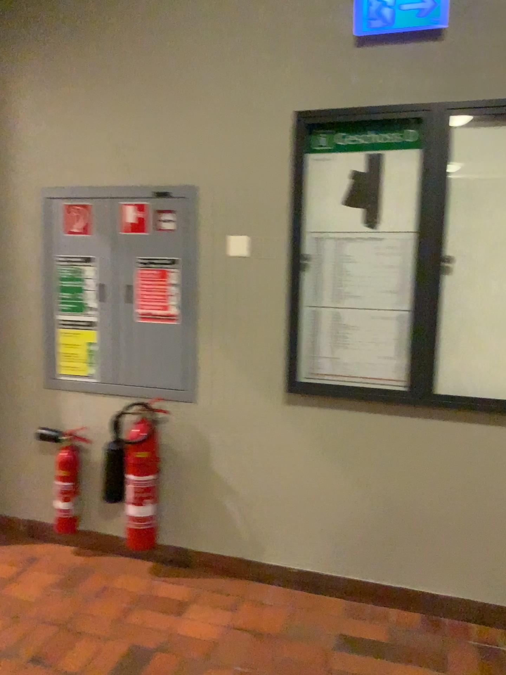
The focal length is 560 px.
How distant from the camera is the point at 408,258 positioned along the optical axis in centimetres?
218

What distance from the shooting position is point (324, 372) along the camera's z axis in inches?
91.8

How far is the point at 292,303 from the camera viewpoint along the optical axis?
2336mm

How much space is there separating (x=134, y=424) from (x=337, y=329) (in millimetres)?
1017

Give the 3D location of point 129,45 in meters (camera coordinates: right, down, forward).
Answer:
(-0.54, -1.26, 2.47)

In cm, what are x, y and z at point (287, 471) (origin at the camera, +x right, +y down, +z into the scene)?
(15, 61, 243)

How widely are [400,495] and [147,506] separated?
114 centimetres

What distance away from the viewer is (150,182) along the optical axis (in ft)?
8.06

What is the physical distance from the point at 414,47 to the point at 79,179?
1.52 m

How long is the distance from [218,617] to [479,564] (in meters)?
1.06

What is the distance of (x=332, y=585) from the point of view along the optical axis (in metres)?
2.40

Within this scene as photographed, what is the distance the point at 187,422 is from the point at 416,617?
4.06 ft

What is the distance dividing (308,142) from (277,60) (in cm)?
37

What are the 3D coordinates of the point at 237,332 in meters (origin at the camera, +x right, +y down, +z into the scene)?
(-0.06, 0.01, 2.43)

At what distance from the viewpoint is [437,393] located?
2.18 metres

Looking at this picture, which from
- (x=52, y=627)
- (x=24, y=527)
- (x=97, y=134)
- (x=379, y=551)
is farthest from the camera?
(x=24, y=527)

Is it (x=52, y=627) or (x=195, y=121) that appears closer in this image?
(x=52, y=627)

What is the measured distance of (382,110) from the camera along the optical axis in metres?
2.13

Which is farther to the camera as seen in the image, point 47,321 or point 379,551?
point 47,321

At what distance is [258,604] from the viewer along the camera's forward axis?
233 centimetres

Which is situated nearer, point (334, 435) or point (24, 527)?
point (334, 435)

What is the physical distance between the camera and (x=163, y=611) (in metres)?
2.27

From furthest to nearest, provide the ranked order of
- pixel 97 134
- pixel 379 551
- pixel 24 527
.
1. pixel 24 527
2. pixel 97 134
3. pixel 379 551
